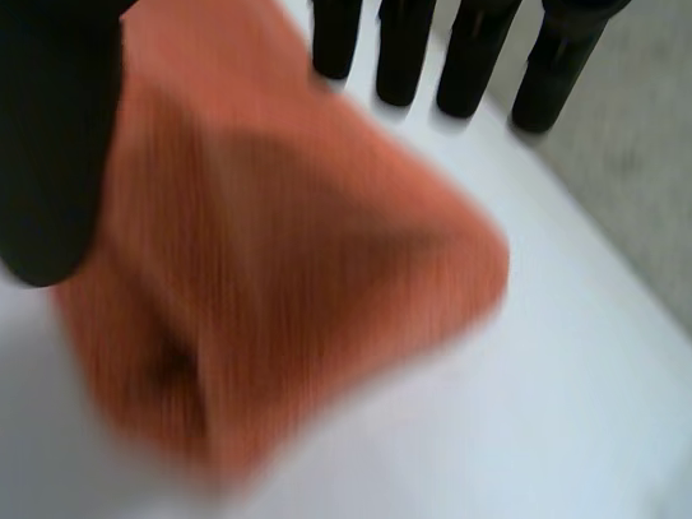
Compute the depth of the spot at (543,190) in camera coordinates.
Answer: It's roughly 558 mm from the lens.
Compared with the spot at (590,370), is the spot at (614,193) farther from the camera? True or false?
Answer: true
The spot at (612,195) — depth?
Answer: It's roughly 615 mm from the lens.
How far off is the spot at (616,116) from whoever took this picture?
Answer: About 599 mm from the camera.
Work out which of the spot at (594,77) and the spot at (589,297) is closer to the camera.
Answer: The spot at (589,297) is the nearer one.
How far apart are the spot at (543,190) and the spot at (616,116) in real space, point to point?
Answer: That's roughly 143 mm.
